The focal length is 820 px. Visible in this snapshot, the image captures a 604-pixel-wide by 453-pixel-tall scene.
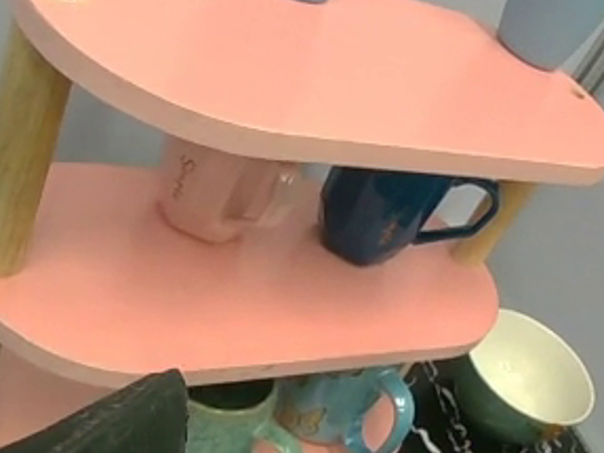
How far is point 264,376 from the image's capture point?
0.505 m

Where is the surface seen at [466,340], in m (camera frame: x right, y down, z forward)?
(0.121, 0.084, 0.592)

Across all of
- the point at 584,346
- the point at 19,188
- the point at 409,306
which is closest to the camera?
the point at 19,188

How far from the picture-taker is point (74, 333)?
1.510 feet

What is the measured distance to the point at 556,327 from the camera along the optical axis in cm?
99.7

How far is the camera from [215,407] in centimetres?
56.2

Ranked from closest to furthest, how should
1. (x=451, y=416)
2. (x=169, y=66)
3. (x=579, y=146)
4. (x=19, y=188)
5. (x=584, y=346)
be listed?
(x=169, y=66) → (x=19, y=188) → (x=579, y=146) → (x=451, y=416) → (x=584, y=346)

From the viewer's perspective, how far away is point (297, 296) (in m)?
0.555

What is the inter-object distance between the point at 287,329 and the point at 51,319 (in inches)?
5.55

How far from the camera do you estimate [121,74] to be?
35.4cm

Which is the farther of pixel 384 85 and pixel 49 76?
pixel 384 85

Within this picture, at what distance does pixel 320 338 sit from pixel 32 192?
195 millimetres

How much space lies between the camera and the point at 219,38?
16.35 inches

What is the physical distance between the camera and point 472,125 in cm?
46.5

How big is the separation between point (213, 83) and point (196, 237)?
0.194 meters

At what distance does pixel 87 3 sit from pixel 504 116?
9.54 inches

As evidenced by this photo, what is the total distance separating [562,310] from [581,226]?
108 millimetres

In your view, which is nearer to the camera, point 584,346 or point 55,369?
point 55,369

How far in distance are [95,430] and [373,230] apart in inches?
18.44

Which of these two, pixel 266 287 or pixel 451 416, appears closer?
pixel 266 287

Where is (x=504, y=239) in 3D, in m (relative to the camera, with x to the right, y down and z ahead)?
(0.272, 0.017, 1.085)

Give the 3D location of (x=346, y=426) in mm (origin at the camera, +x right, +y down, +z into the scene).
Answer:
(36, 164, 664)

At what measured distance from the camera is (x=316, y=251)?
1.972 ft
